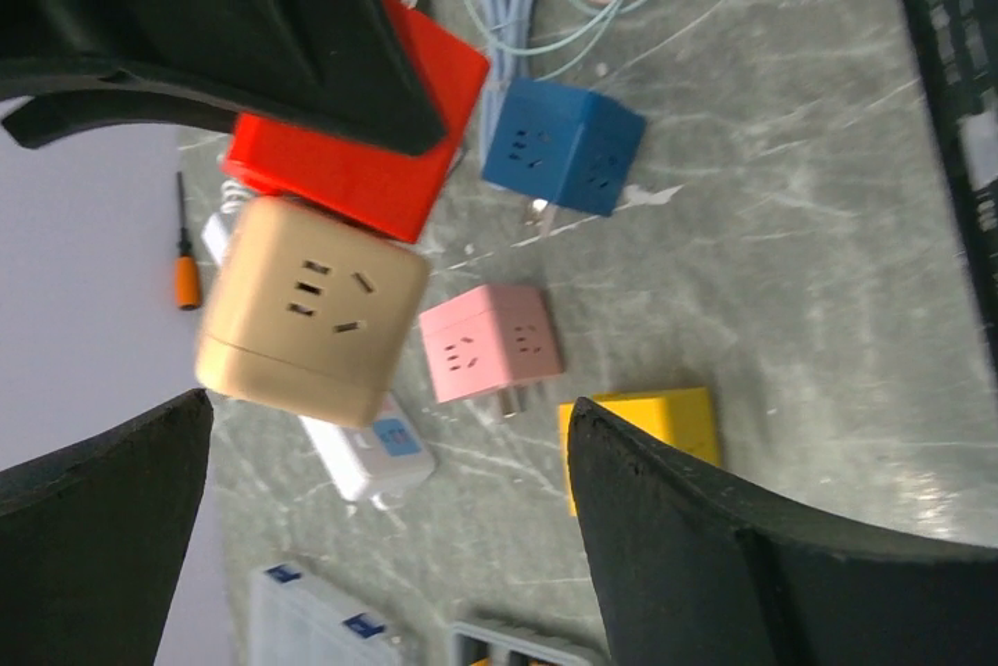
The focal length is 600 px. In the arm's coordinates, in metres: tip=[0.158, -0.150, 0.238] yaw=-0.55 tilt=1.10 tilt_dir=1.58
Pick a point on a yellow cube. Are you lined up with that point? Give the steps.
Yellow cube: at (671, 415)
Where the gripper would land if lowered straight down: (722, 366)
Gap right in the image ≈ -0.004 m
Gap up in the image ≈ -0.021 m
Image right, in the arm's axes = (cos(yaw), sin(yaw)) = (cos(-0.55), sin(-0.55)) = (0.853, -0.523)
Image up, in the arm's axes = (-sin(yaw), cos(yaw)) = (0.523, 0.853)
Move = gap right × image right + gap up × image up = -0.004 × (0.853, -0.523) + (-0.021) × (0.523, 0.853) = (-0.014, -0.016) m
Goal = tip + move = (0.158, -0.150) + (-0.014, -0.016) = (0.144, -0.166) m
Length of the move = √((-0.014)² + (-0.016)²) = 0.021 m
Lined up (within 0.02 m)? 0.021 ≥ 0.02, so no
